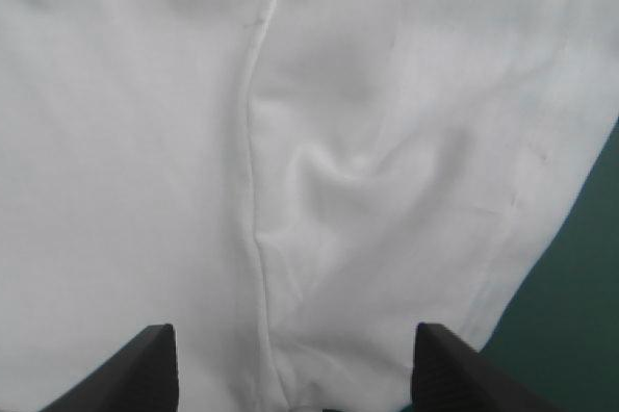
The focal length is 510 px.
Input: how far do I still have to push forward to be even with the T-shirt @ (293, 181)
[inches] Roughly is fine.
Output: 3 in
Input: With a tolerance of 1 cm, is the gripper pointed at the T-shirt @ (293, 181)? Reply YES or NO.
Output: NO
